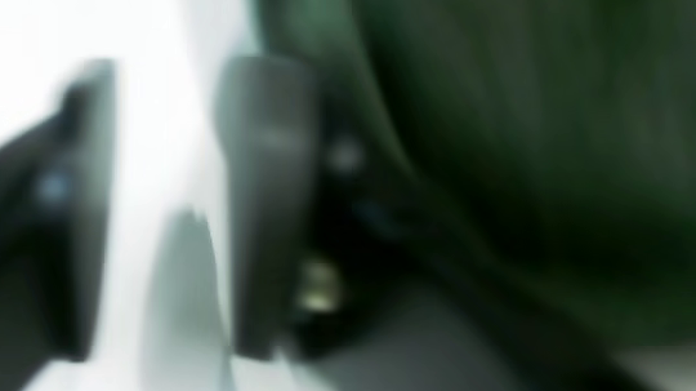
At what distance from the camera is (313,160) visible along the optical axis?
0.294 feet

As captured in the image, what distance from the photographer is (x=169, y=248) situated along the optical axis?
152mm

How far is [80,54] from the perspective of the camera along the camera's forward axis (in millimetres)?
151

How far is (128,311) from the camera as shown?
150mm

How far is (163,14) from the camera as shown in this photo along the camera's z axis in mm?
154

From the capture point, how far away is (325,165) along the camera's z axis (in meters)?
0.090

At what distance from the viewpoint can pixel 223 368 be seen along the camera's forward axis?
15.2cm

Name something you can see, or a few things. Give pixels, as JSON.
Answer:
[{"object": "T-shirt", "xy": [624, 7]}]
